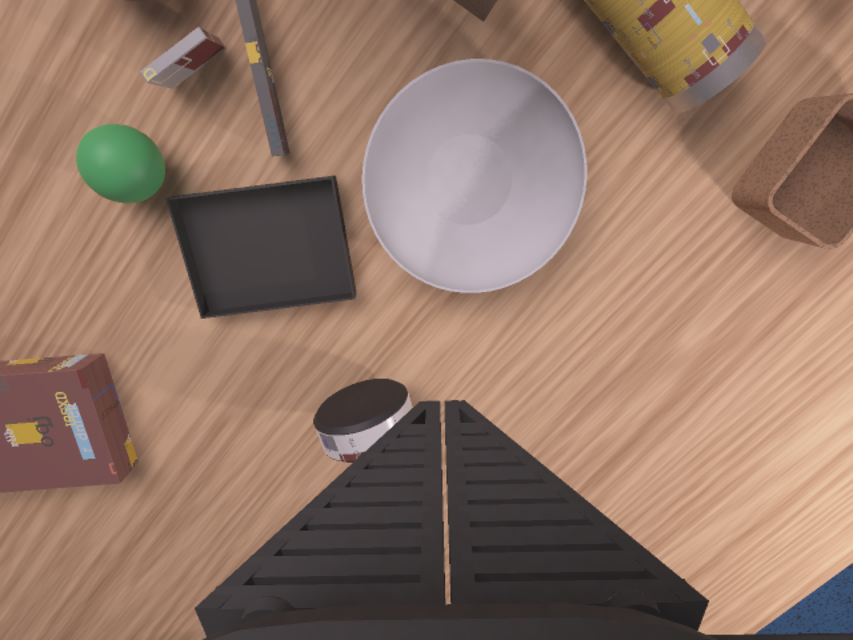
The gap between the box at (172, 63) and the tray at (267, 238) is 78 mm.
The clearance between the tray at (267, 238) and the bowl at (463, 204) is 29 mm.
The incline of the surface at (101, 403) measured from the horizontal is 89 degrees.
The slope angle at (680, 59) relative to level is 43 degrees.
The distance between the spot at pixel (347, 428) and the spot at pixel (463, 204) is 207 mm.
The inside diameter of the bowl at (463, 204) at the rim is 165 mm.
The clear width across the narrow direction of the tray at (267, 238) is 99 mm.
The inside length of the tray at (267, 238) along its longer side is 130 mm.
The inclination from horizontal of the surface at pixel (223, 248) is 0 degrees.
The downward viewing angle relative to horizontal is 70 degrees.
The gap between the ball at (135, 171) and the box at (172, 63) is 36 mm.
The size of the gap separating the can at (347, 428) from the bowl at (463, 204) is 97 mm.
